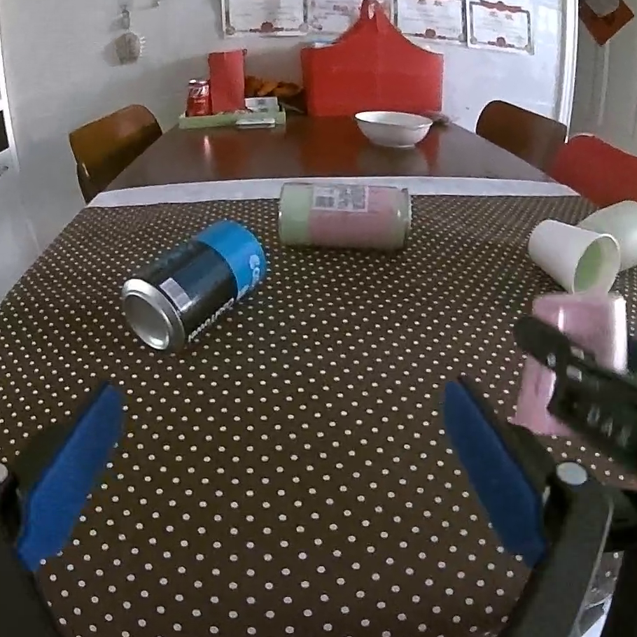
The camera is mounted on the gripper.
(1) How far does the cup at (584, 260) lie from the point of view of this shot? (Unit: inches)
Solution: 14.2in
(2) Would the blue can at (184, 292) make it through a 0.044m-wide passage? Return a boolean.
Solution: false
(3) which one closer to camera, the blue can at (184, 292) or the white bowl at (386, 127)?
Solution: the blue can
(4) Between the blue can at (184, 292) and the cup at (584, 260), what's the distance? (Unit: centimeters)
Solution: 38.7cm
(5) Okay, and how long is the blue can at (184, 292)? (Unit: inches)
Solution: 5.0in
